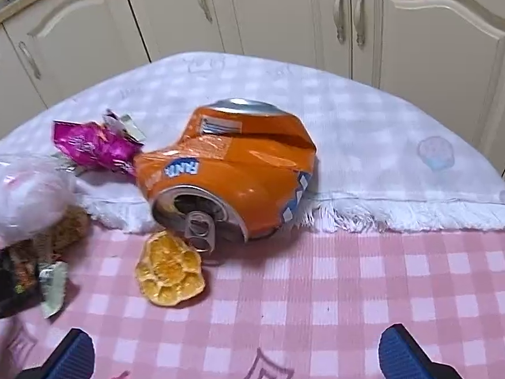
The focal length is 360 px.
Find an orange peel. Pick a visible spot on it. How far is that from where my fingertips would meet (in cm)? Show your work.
Where the fingertips would meet: at (240, 327), depth ≈ 12.9 cm
Orange peel: at (171, 269), depth ≈ 18.0 cm
Forward = object depth − fingertip depth = 18.0 − 12.9 = 5.1 cm
Right of the fingertips ≈ -3.5 cm
Down from the fingertips ≈ -1.6 cm
Total distance = √(forward² + right² + down²) = √(5.1² + (-3.5)² + (-1.6)²) = 6.4 cm
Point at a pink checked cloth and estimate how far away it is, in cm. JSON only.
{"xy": [292, 335], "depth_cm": 15.7}
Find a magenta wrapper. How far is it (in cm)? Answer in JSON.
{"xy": [90, 144], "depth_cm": 22.7}
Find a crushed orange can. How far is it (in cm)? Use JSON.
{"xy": [228, 174], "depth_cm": 15.7}
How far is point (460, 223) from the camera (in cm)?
17.0
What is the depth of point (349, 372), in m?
0.141
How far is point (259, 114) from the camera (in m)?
0.190
